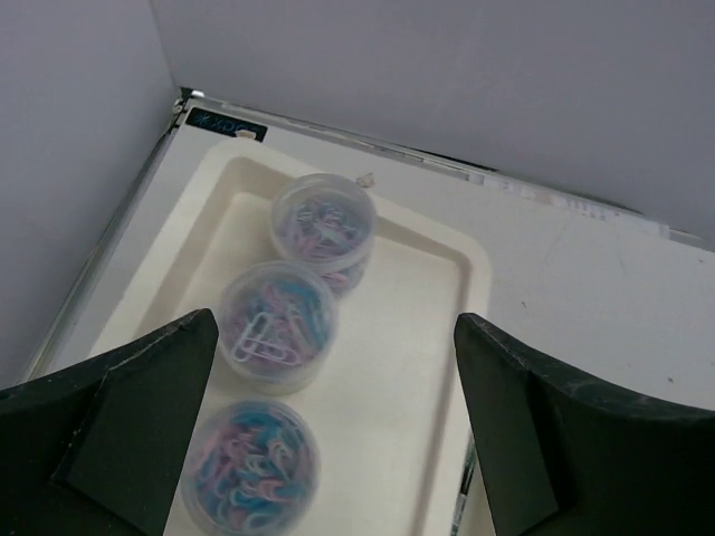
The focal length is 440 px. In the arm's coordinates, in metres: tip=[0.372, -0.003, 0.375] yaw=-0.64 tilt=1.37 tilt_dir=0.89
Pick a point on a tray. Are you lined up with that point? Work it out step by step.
Tray: pixel (383, 410)
Going straight down, the gripper lands at: (314, 372)
Gap right in the image ≈ 0.046 m
Gap up in the image ≈ -0.008 m
Image right, in the arm's axes = (cos(yaw), sin(yaw)) = (cos(-0.64), sin(-0.64)) = (0.802, -0.597)
Image up, in the arm's axes = (-sin(yaw), cos(yaw)) = (0.597, 0.802)
Move = gap right × image right + gap up × image up = 0.046 × (0.802, -0.597) + (-0.008) × (0.597, 0.802) = (0.032, -0.034) m
New position = tip + move = (0.372, -0.003) + (0.032, -0.034) = (0.404, -0.037) m
Distance to move = √(0.032² + (-0.034)²) = 0.047 m
Lined up (within 0.02 m)? 0.047 ≥ 0.02, so no
